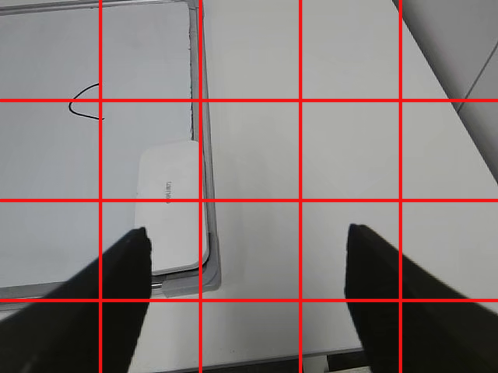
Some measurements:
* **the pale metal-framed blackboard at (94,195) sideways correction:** left: 0.15m
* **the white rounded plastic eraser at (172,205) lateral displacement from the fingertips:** left: 0.06m
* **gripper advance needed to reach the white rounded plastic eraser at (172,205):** 0.19m
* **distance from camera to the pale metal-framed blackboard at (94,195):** 0.38m
